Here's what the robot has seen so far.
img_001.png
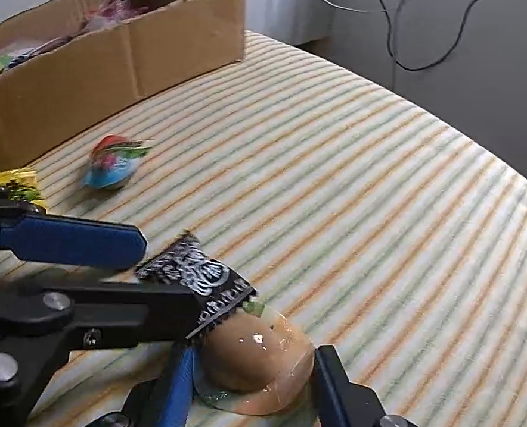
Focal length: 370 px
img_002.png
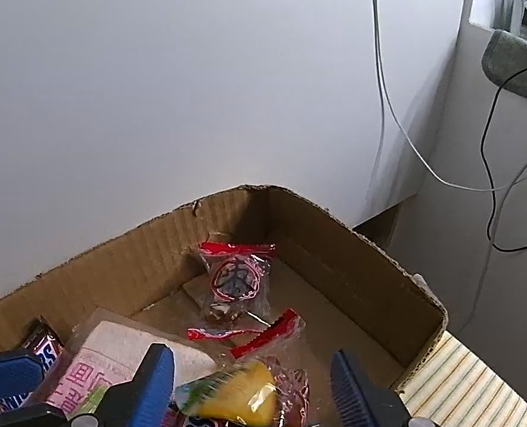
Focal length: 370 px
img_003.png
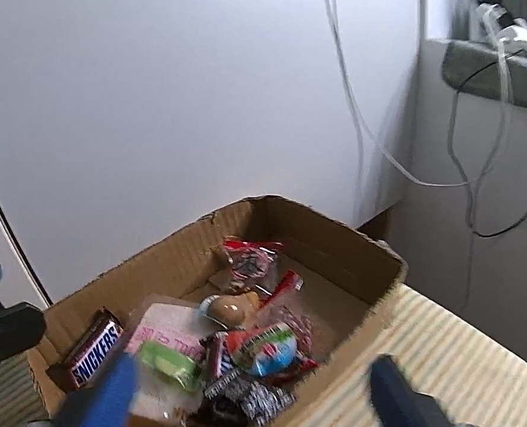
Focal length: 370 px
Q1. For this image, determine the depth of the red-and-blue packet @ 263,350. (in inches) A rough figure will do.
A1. 8 inches or so.

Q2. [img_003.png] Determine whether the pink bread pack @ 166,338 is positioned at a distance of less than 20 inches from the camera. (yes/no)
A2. Yes.

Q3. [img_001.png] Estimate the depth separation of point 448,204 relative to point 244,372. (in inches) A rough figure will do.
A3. Estimated 3 inches.

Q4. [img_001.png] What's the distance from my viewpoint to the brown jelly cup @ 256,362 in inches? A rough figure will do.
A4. Looks like 4 inches.

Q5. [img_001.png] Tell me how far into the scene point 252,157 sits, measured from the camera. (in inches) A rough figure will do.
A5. That's 8 inches.

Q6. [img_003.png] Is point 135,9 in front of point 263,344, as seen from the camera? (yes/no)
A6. No.

